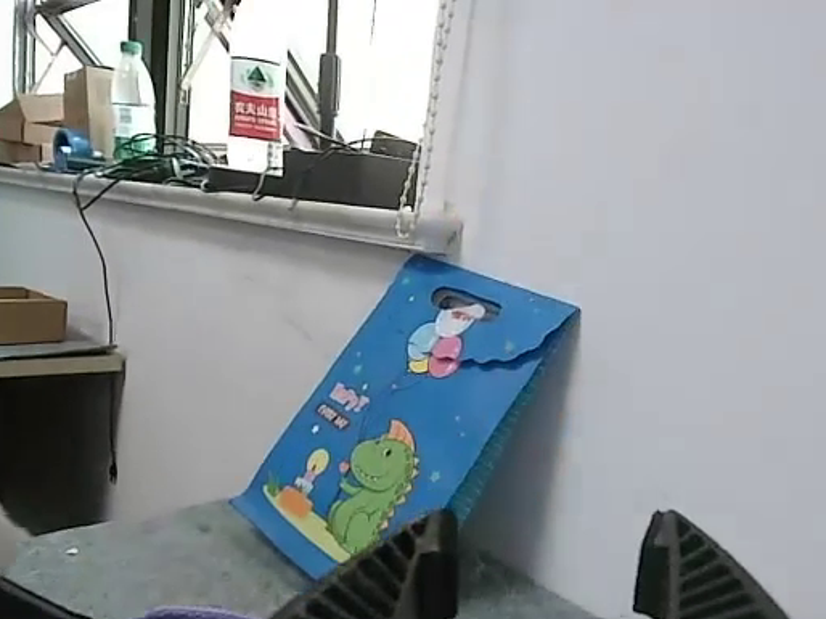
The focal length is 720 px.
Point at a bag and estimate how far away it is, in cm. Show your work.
Location: (399, 438)
Endpoints: (304, 570), (510, 287)
Apparent size = √((510 − 304)² + (570 − 287)²) = 350 px
Actual size ≈ 25.6 cm
Depth = focal length × actual size / apparent size = 720 × 25.6 / 350 = 52.7 cm
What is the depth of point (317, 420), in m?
0.59
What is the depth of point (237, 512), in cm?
63.3
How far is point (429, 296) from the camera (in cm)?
58.0
